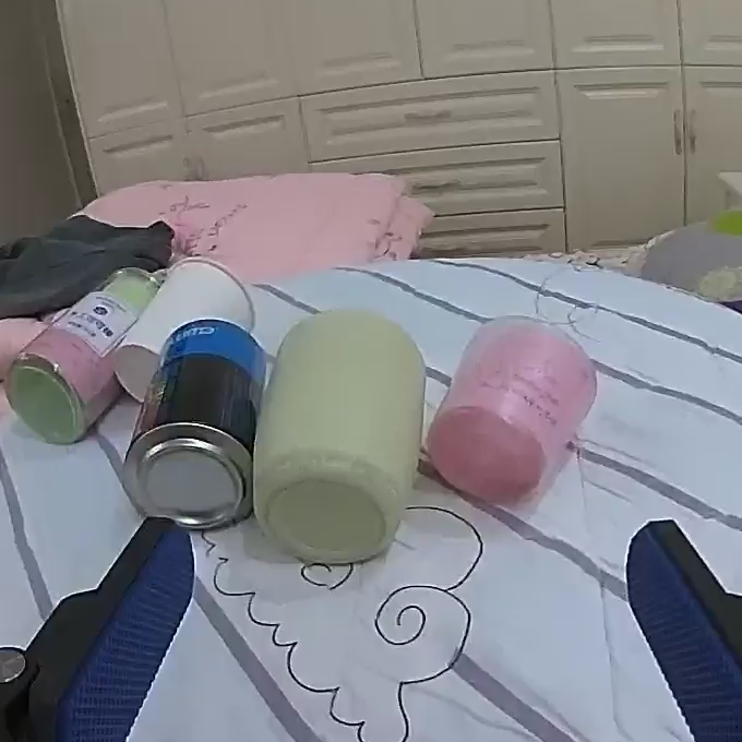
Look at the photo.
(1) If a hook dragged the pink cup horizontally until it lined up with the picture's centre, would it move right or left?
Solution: left
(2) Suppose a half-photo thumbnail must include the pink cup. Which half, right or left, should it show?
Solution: right
